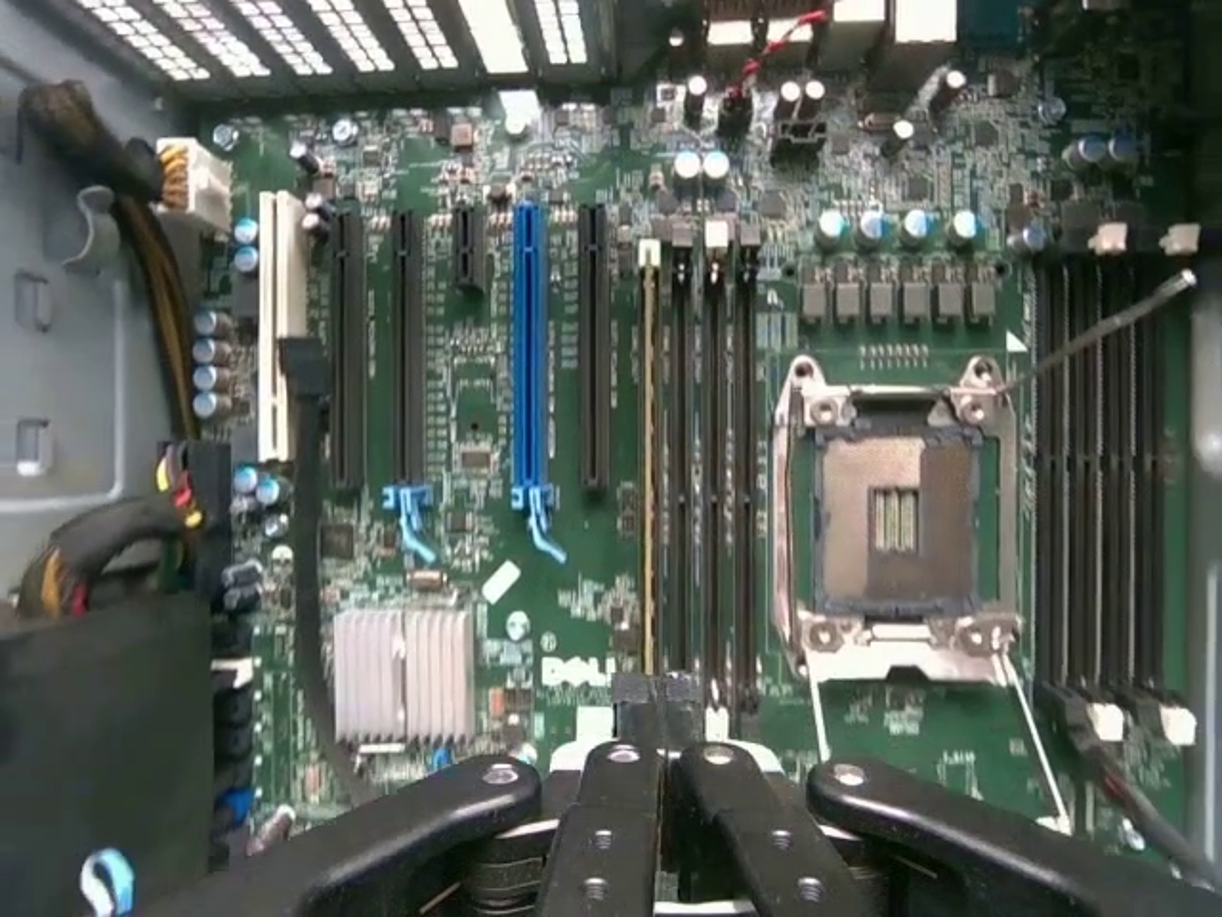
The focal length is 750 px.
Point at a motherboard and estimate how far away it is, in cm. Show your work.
Pixel: (684, 344)
Opposite edges: (232, 443), (1185, 433)
Apparent size = √((1185 - 232)² + (443 - 433)²) = 953 px
Physical size ≈ 31.1 cm
Distance = focal length × physical size / apparent size = 750 × 31.1 / 953 = 24.5 cm
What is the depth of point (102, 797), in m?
0.19
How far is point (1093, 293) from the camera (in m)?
0.23
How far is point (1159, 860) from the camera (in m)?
0.24
